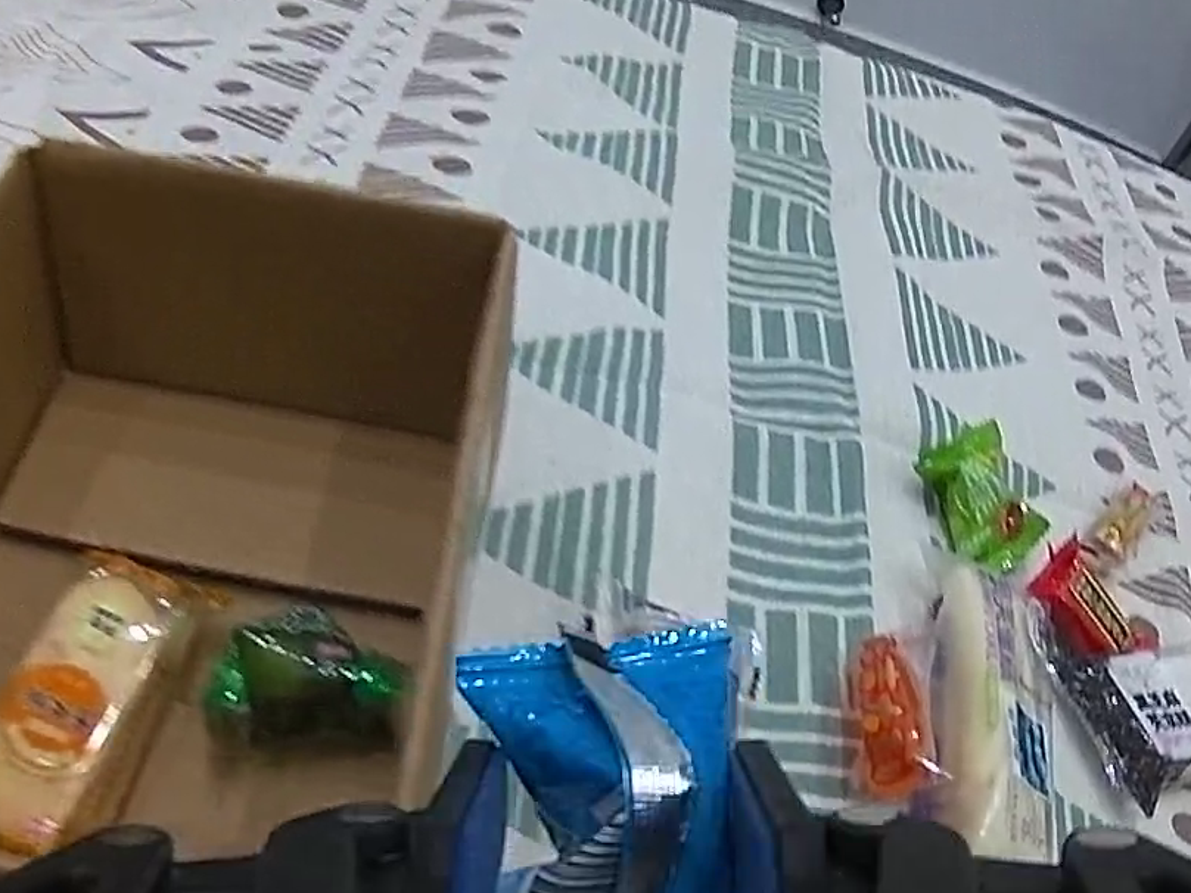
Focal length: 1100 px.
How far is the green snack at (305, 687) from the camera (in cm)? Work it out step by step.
Actual span ≈ 3.4 cm
Edges: (305, 606), (305, 737)
Apparent span = 737 - 606 = 131 px
Depth = focal length * actual span / apparent span = 1100 * 3.4 / 131 = 28.5 cm
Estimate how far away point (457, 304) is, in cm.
31.3
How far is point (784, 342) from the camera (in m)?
0.463
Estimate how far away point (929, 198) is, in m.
0.575
